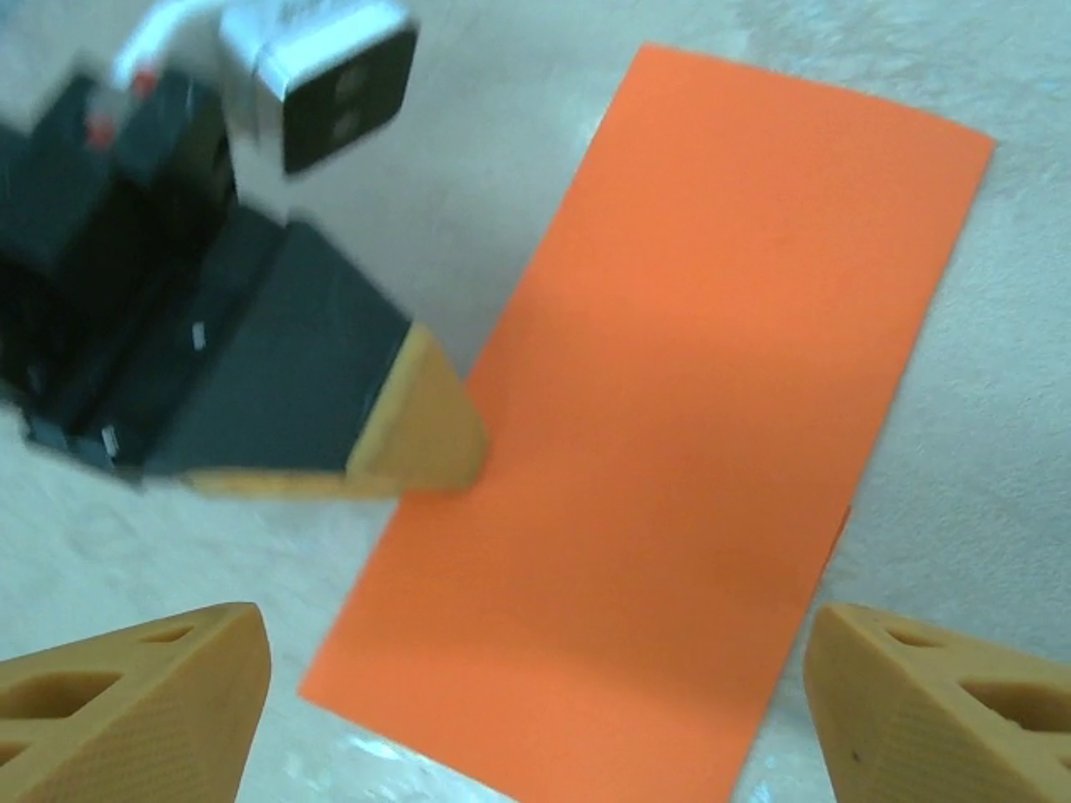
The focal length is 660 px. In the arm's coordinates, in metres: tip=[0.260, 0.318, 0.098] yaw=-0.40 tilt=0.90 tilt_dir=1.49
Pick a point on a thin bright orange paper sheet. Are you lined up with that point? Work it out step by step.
Thin bright orange paper sheet: at (571, 628)
Going straight down, the gripper lands at: (661, 641)
Offset right in the picture ≈ -0.024 m
Offset up in the picture ≈ 0.003 m
Picture right, in the arm's axes = (cos(yaw), sin(yaw)) = (cos(-0.40), sin(-0.40)) = (0.921, -0.389)
Picture up, in the arm's axes = (-sin(yaw), cos(yaw)) = (0.389, 0.921)
Move = offset right × picture right + offset up × picture up = -0.024 × (0.921, -0.389) + 0.003 × (0.389, 0.921) = (-0.021, 0.012) m
Target = tip + move = (0.260, 0.318) + (-0.021, 0.012) = (0.239, 0.330) m
Distance to move = √((-0.021)² + 0.012²) = 0.024 m
Lined up (within 0.02 m)? 0.024 ≥ 0.02, so no
